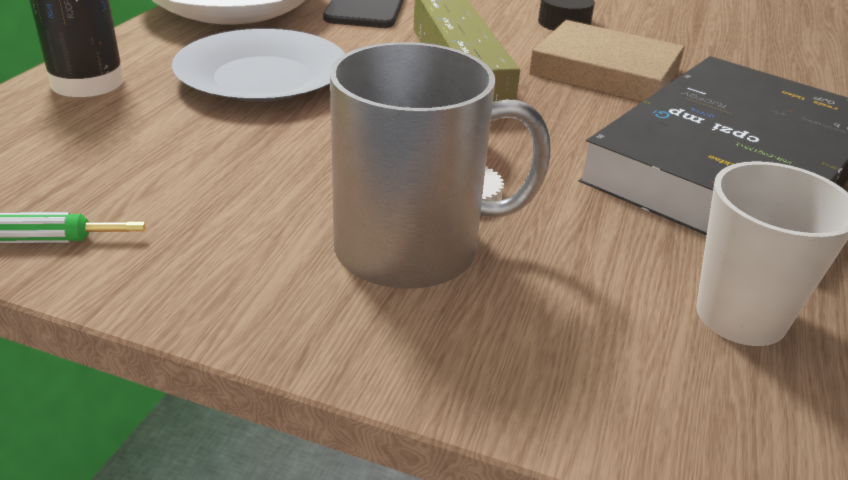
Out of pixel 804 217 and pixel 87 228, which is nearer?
pixel 804 217

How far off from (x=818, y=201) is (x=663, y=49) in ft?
1.05

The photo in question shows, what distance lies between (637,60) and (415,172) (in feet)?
1.15

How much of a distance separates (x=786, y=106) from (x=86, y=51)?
1.729ft

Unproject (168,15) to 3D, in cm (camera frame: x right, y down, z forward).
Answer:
(-24.8, -21.8, 76.1)

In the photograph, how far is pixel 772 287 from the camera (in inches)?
15.19

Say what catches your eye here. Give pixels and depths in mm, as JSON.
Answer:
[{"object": "book", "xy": [714, 135], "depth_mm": 540}, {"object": "plate", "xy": [257, 64], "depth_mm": 668}]

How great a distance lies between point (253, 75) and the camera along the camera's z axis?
0.65m

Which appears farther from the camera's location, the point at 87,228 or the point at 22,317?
the point at 87,228

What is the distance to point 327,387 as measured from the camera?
14.82 inches

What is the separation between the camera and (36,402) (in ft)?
3.90

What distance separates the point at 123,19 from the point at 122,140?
2.291 feet

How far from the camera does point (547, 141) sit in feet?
1.43

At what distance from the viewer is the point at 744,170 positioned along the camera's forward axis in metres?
0.41

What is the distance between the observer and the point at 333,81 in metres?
0.40

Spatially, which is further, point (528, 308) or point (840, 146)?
point (840, 146)

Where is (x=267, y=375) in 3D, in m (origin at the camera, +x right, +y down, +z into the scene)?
(-0.076, 0.066, 0.381)

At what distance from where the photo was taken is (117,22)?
1155 millimetres
